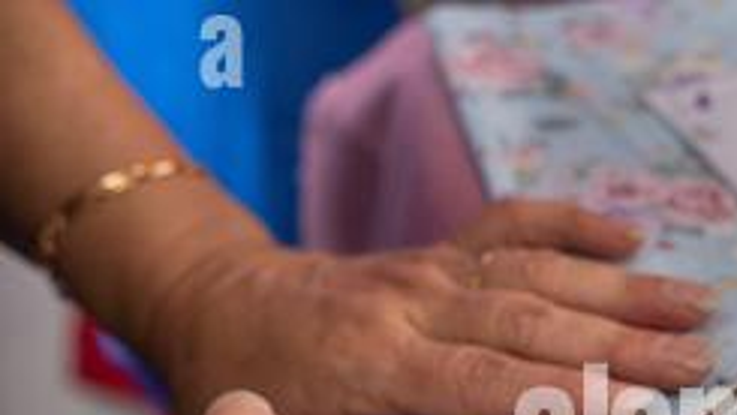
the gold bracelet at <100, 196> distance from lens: 81.6 cm
